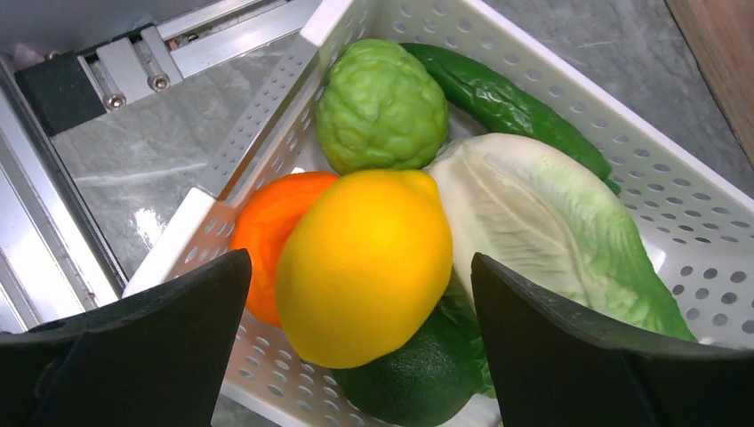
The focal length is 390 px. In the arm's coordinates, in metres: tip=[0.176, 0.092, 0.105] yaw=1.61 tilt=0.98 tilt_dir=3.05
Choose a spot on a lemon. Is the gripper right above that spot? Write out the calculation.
Lemon: at (364, 266)
Going straight down, the gripper lands at: (360, 260)
Error right in the image ~ 0.001 m
Error up in the image ~ -0.001 m
Image right, in the arm's axes = (cos(yaw), sin(yaw)) = (cos(1.61), sin(1.61)) = (-0.039, 0.999)
Image up, in the arm's axes = (-sin(yaw), cos(yaw)) = (-0.999, -0.039)
Move = error right * image right + error up * image up = 0.001 * (-0.039, 0.999) + (-0.001) * (-0.999, -0.039) = (0.001, 0.001) m
Goal = tip + move = (0.176, 0.092) + (0.001, 0.001) = (0.177, 0.093) m
Length of the move = sqrt(0.001**2 + 0.001**2) = 0.001 m
Lined up (within 0.02 m)? 0.001 < 0.02, so yes
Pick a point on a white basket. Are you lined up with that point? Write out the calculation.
White basket: at (692, 213)
Going straight down, the gripper lands at: (360, 260)
Error right in the image ~ 0.206 m
Error up in the image ~ 0.029 m
Image right, in the arm's axes = (cos(yaw), sin(yaw)) = (cos(1.61), sin(1.61)) = (-0.039, 0.999)
Image up, in the arm's axes = (-sin(yaw), cos(yaw)) = (-0.999, -0.039)
Move = error right * image right + error up * image up = 0.206 * (-0.039, 0.999) + 0.029 * (-0.999, -0.039) = (-0.037, 0.205) m
Goal = tip + move = (0.176, 0.092) + (-0.037, 0.205) = (0.139, 0.297) m
Length of the move = sqrt((-0.037)**2 + 0.205**2) = 0.208 m
Lined up (within 0.02 m)? 0.208 >= 0.02, so no
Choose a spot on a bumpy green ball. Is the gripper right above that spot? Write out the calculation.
Bumpy green ball: at (383, 104)
Going straight down, the gripper lands at: (360, 260)
Error right in the image ~ 0.013 m
Error up in the image ~ 0.072 m
Image right, in the arm's axes = (cos(yaw), sin(yaw)) = (cos(1.61), sin(1.61)) = (-0.039, 0.999)
Image up, in the arm's axes = (-sin(yaw), cos(yaw)) = (-0.999, -0.039)
Move = error right * image right + error up * image up = 0.013 * (-0.039, 0.999) + 0.072 * (-0.999, -0.039) = (-0.072, 0.010) m
Goal = tip + move = (0.176, 0.092) + (-0.072, 0.010) = (0.104, 0.102) m
Length of the move = sqrt((-0.072)**2 + 0.010**2) = 0.073 m
Lined up (within 0.02 m)? 0.073 >= 0.02, so no
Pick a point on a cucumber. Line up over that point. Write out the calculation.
Cucumber: at (506, 110)
Going straight down, the gripper lands at: (360, 260)
Error right in the image ~ 0.082 m
Error up in the image ~ 0.079 m
Image right, in the arm's axes = (cos(yaw), sin(yaw)) = (cos(1.61), sin(1.61)) = (-0.039, 0.999)
Image up, in the arm's axes = (-sin(yaw), cos(yaw)) = (-0.999, -0.039)
Move = error right * image right + error up * image up = 0.082 * (-0.039, 0.999) + 0.079 * (-0.999, -0.039) = (-0.082, 0.079) m
Goal = tip + move = (0.176, 0.092) + (-0.082, 0.079) = (0.094, 0.171) m
Length of the move = sqrt((-0.082)**2 + 0.079**2) = 0.114 m
Already lined up (within 0.02 m)? 0.114 >= 0.02, so no
